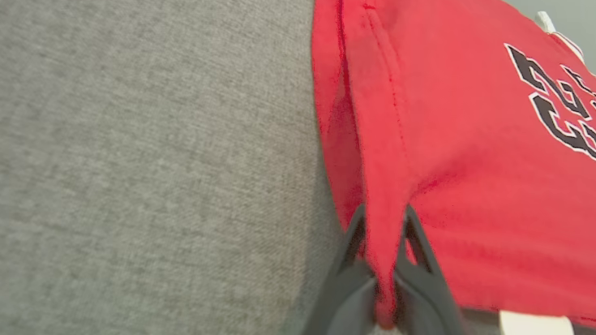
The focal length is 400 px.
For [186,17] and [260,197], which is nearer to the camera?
[260,197]

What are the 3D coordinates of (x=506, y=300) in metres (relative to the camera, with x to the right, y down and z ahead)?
(0.068, 0.044, 0.118)

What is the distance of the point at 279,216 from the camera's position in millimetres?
115

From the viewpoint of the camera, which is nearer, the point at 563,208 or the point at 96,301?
the point at 96,301

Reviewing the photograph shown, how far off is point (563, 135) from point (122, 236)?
214 mm

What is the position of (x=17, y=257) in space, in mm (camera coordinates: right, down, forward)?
(-57, 19, 89)

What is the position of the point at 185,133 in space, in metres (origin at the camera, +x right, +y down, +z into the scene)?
(-0.031, -0.009, 0.118)

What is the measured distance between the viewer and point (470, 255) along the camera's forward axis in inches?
4.90

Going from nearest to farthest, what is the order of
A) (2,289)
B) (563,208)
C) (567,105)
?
(2,289) → (563,208) → (567,105)

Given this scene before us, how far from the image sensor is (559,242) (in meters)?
0.147

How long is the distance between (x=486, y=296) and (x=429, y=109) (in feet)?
0.249

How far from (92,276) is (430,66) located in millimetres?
147

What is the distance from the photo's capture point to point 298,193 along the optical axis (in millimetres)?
122

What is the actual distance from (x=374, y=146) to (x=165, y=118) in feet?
0.190

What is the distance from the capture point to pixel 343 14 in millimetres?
170

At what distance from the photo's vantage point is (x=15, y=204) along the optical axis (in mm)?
94

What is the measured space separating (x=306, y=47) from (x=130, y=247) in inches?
3.88

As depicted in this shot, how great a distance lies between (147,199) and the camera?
0.342 feet

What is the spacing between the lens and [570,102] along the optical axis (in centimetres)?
22.7

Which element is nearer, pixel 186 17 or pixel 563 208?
pixel 186 17

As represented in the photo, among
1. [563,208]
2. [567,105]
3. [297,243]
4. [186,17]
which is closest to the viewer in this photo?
[297,243]

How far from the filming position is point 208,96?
0.128 meters

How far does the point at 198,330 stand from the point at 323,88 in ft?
0.299
